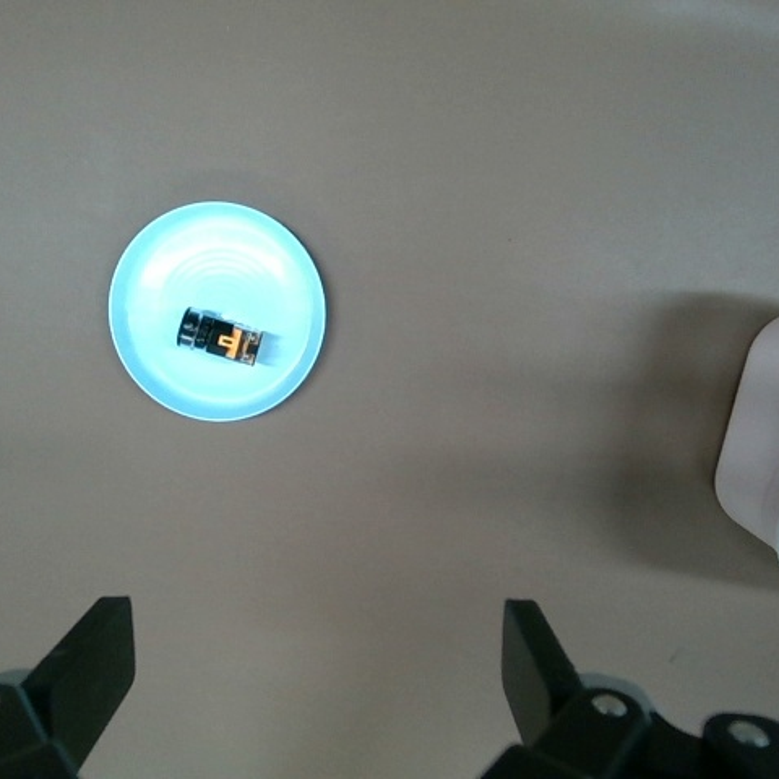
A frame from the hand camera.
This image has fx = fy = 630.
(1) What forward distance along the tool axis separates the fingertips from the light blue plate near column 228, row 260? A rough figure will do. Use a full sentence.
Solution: To be level with the light blue plate near column 228, row 260, the gripper must still advance 39 cm.
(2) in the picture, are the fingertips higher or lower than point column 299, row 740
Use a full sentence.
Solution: The fingertips are higher in the picture.
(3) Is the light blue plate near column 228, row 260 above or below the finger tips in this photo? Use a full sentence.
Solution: The light blue plate near column 228, row 260 appears above the finger tips in the photo.
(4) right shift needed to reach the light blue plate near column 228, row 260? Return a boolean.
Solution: False
